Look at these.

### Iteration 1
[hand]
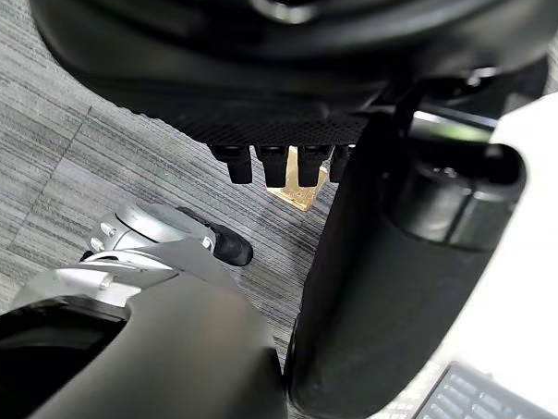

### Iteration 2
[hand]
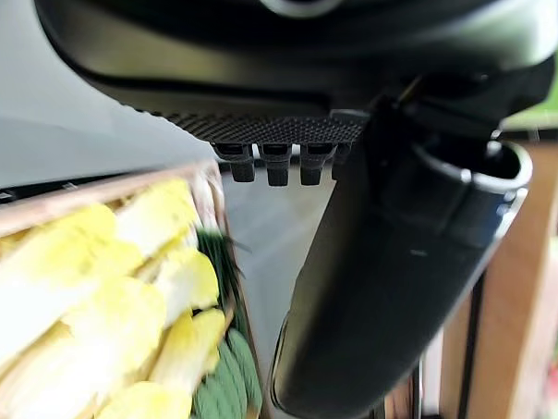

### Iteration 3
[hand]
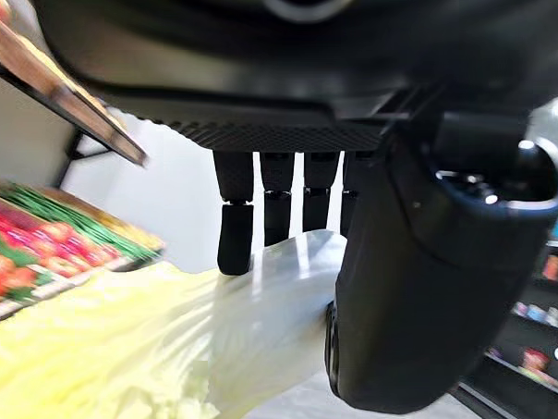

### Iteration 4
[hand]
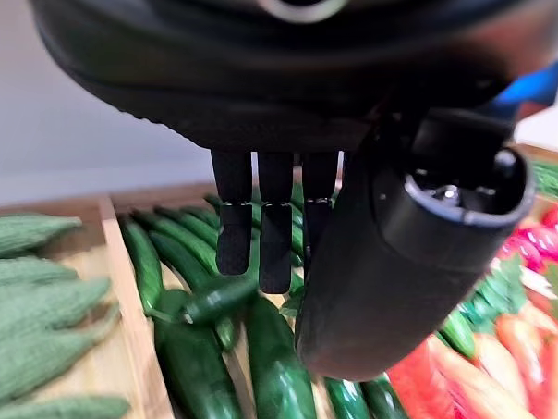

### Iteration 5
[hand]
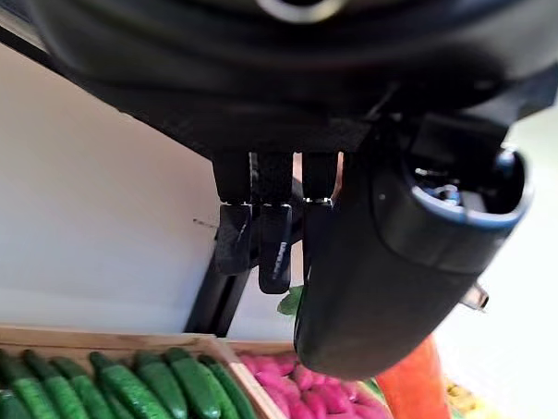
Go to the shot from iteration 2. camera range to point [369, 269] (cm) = 6
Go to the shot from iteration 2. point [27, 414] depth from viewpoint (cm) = 25
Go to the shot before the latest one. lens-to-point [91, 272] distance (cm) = 35
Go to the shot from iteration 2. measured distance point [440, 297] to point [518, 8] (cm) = 5
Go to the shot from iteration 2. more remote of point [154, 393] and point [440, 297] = point [154, 393]
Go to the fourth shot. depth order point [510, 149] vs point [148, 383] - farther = point [148, 383]
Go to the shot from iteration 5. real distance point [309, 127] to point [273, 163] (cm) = 7
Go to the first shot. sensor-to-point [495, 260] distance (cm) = 35
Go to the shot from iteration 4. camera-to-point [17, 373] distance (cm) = 22
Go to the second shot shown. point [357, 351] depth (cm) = 7
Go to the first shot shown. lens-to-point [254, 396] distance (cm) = 8
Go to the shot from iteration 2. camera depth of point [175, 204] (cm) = 48
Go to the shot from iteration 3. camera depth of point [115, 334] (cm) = 13
